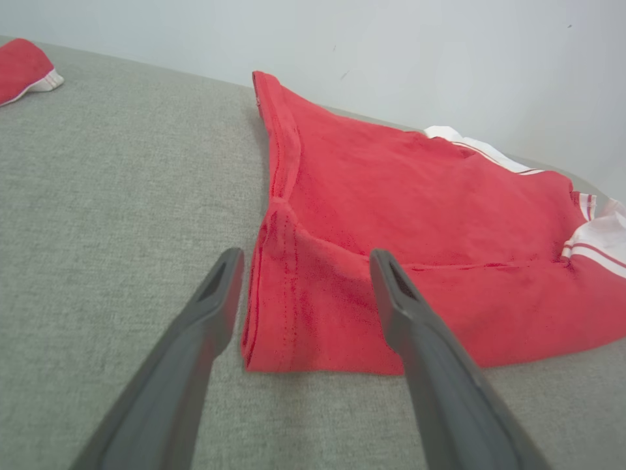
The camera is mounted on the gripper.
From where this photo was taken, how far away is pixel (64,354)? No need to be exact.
0.11m
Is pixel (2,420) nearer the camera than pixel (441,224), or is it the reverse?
pixel (2,420)
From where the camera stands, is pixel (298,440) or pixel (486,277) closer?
pixel (298,440)
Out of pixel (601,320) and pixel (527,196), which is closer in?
pixel (601,320)
